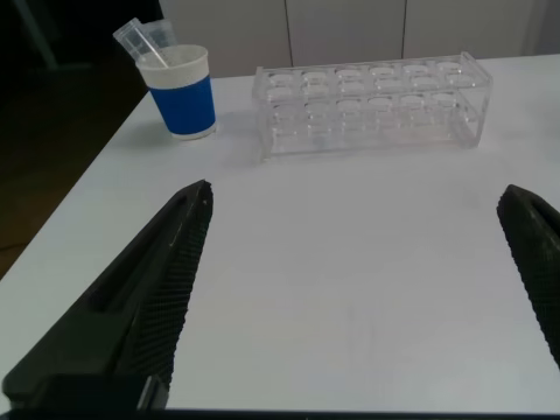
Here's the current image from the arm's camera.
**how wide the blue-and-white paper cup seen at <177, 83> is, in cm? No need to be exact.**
6 cm.

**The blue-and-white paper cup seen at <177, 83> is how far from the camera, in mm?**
405 mm.

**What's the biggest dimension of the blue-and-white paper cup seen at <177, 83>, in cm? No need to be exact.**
10 cm.

